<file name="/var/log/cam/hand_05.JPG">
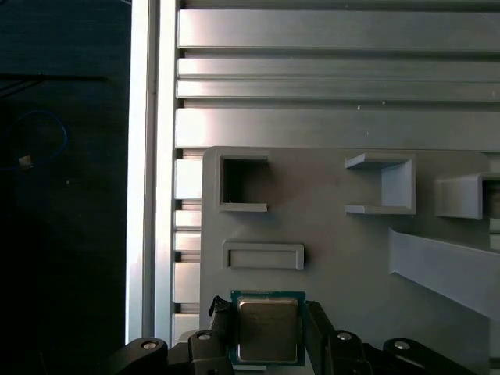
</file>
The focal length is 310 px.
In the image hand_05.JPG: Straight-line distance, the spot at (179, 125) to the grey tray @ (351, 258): 16.7 cm.
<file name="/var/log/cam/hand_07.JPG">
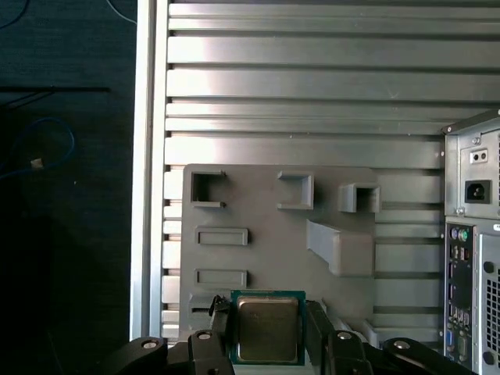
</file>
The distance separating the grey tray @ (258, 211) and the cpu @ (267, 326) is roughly 20.8 cm.
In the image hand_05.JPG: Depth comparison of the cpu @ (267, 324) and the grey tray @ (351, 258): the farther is the grey tray.
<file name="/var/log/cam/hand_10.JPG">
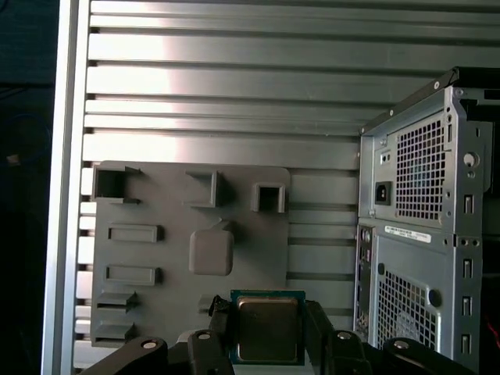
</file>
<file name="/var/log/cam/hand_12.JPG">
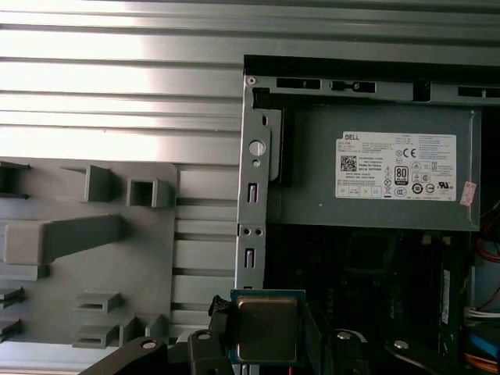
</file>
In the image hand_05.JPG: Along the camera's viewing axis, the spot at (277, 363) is 14.4 cm out.
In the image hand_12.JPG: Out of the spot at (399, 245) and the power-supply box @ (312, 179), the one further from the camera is the spot at (399, 245).
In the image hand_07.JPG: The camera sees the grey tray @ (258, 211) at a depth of 34.9 cm.
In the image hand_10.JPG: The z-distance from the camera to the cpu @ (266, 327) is 14.6 cm.
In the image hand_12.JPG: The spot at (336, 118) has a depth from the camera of 19.7 cm.
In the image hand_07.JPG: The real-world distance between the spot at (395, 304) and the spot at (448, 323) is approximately 5.3 cm.
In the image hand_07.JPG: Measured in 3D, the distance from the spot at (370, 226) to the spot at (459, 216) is 9.6 cm.
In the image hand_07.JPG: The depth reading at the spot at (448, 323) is 32.9 cm.
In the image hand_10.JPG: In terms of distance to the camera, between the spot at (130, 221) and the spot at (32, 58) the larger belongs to the spot at (32, 58).
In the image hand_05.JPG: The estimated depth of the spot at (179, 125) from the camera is 24.1 cm.
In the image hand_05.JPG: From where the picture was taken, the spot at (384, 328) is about 23.0 cm away.
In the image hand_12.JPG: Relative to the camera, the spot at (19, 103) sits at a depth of 36.1 cm.
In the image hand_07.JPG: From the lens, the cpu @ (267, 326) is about 14.5 cm away.
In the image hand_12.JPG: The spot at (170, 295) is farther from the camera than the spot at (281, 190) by 15.1 cm.
